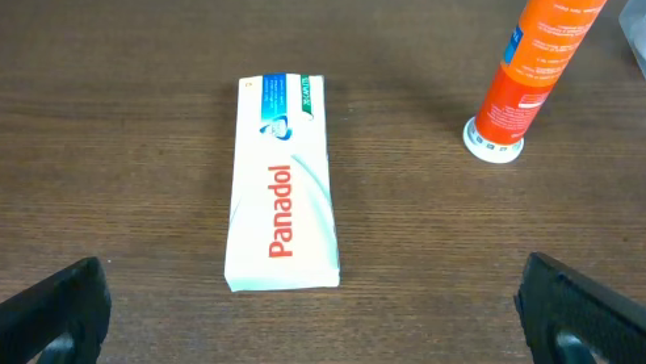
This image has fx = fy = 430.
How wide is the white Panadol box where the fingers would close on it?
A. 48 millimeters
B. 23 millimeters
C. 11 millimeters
A.
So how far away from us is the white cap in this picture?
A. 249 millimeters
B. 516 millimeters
A.
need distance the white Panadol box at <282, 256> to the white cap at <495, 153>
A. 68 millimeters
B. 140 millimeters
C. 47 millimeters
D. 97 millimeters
B.
